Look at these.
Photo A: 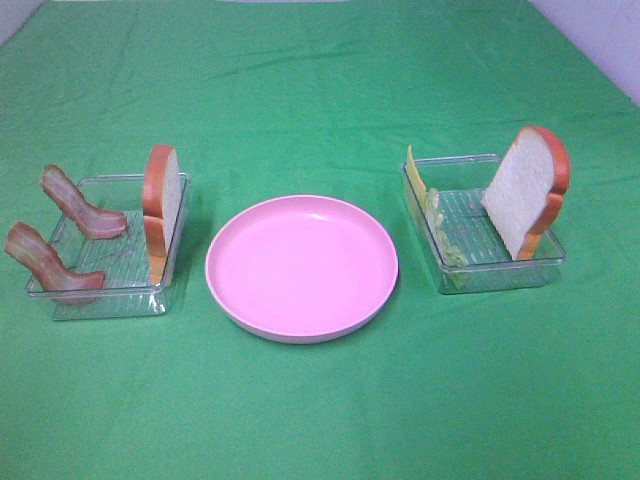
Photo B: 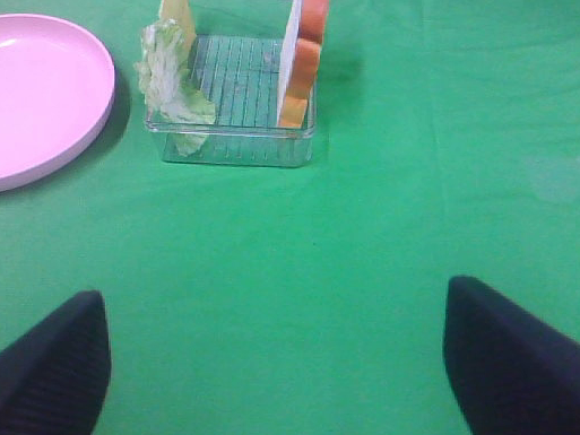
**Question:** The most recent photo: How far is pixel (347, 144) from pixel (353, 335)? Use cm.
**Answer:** That's roughly 17.1 centimetres.

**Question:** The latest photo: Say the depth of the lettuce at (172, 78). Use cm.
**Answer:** Maybe 46.9 centimetres.

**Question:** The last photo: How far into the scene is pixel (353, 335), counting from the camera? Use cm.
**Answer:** Approximately 37.8 centimetres.

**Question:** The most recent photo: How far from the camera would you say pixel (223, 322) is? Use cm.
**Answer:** Around 37.8 centimetres.

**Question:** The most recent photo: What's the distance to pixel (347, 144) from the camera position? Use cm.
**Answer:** About 47.7 centimetres from the camera.

